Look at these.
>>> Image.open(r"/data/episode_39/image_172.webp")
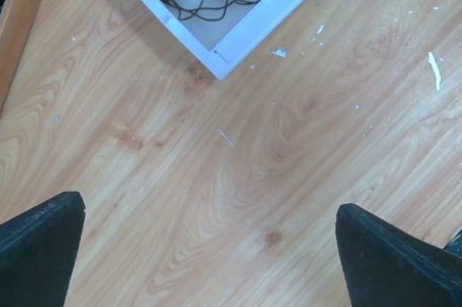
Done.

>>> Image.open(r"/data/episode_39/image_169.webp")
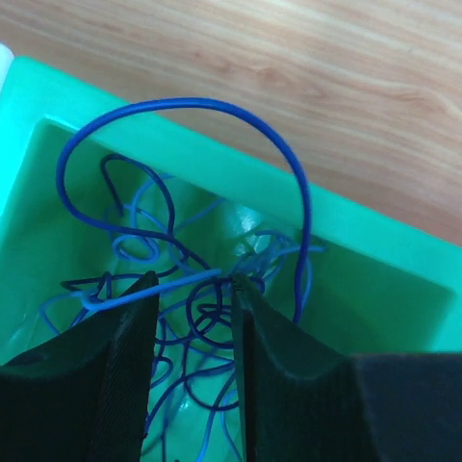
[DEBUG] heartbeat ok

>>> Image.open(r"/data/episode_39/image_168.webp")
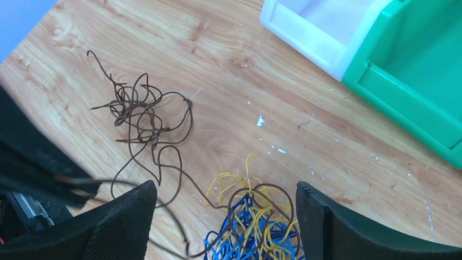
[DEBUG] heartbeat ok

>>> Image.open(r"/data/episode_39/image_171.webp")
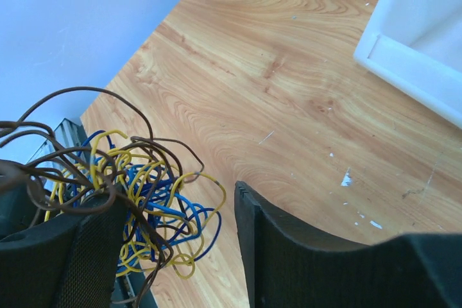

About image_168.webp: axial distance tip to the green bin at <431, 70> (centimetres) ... 14.9
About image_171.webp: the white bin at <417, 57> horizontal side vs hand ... right
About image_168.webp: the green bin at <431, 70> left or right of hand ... right
